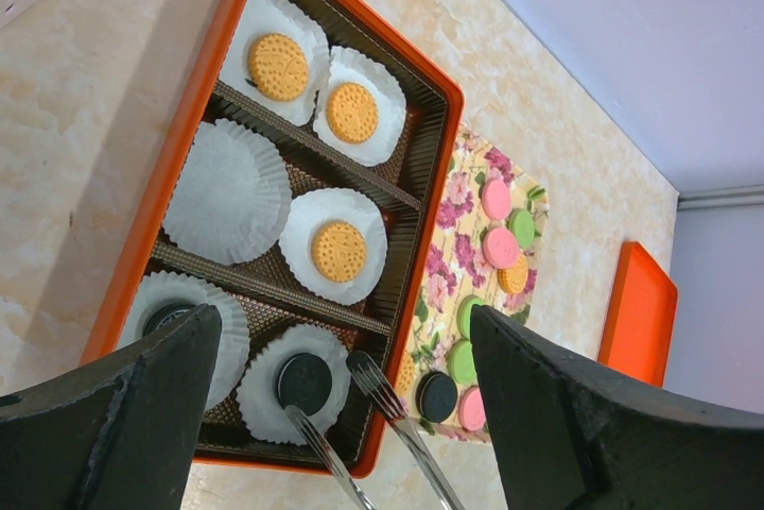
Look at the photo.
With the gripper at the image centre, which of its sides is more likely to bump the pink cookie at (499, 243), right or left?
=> Right.
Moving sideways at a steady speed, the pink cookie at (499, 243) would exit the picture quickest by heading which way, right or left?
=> Right.
